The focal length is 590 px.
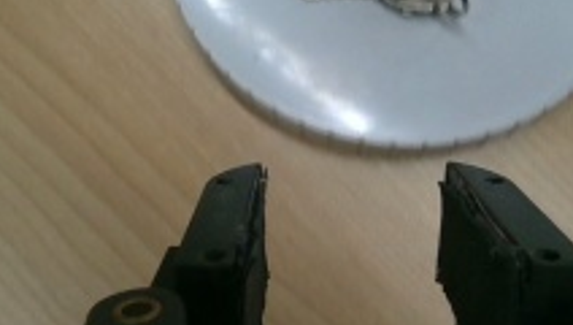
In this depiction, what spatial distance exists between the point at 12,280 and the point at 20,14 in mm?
97

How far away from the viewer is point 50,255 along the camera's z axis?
205mm

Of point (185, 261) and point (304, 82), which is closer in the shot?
point (185, 261)

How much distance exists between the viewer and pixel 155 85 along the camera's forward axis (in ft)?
0.696

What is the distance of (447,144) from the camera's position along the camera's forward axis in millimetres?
188

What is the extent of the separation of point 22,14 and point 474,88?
0.165 metres

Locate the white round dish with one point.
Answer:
[547,44]

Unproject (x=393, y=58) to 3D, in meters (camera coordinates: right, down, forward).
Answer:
(0.036, -0.034, 0.195)

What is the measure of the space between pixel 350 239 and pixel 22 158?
12.0cm

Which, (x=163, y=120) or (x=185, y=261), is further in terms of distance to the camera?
(x=163, y=120)

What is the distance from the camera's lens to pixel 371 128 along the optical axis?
0.191 meters

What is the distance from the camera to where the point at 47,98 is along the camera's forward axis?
215 millimetres

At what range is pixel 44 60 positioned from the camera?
218 mm

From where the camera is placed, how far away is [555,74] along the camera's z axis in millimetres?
188

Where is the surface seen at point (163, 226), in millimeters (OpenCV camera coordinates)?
(-42, 22, 203)

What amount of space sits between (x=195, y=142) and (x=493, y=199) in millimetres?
137

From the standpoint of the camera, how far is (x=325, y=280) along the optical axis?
0.194m

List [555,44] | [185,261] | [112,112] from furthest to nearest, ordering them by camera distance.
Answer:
[112,112] → [555,44] → [185,261]
